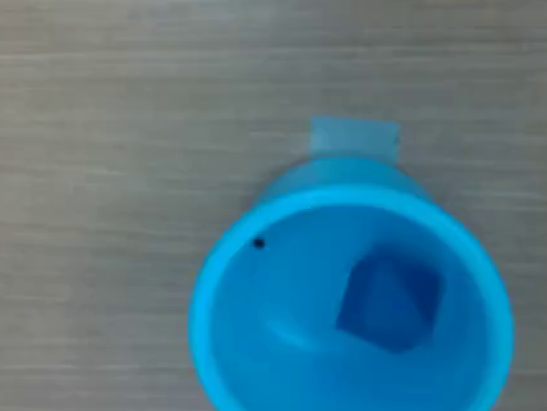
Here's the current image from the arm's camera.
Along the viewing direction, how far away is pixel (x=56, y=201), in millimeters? 314 millimeters
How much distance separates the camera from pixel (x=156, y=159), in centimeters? 30.6 centimeters
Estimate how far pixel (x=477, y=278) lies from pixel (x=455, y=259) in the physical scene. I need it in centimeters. 4.7 centimeters
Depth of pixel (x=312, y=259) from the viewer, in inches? 12.1 inches
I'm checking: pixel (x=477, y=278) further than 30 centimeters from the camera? nope
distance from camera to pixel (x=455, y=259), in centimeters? 27.8 centimeters
